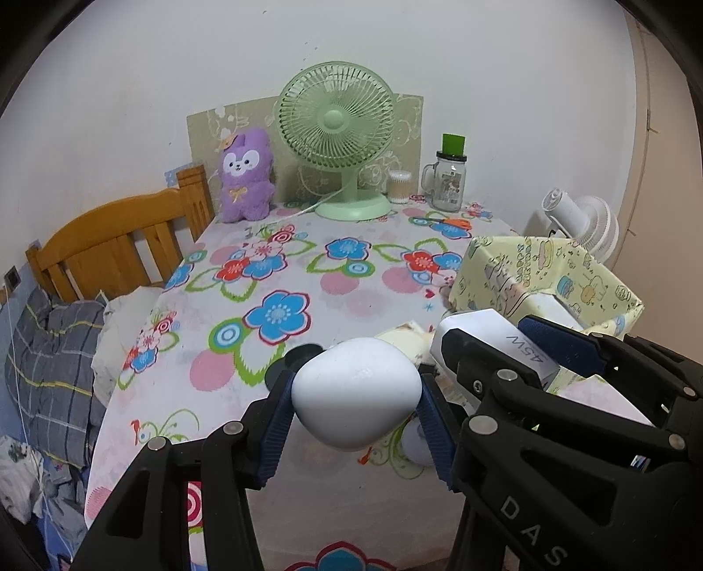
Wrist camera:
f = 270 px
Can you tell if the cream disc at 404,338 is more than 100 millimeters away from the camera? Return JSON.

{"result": true}

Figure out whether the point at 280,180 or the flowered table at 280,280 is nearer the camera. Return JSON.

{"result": "flowered table at 280,280"}

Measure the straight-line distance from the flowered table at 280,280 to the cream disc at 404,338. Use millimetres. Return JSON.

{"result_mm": 215}

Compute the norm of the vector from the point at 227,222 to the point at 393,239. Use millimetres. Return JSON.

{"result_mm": 389}

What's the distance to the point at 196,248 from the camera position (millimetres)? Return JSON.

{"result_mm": 476}

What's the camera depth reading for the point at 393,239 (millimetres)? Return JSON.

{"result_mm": 470}

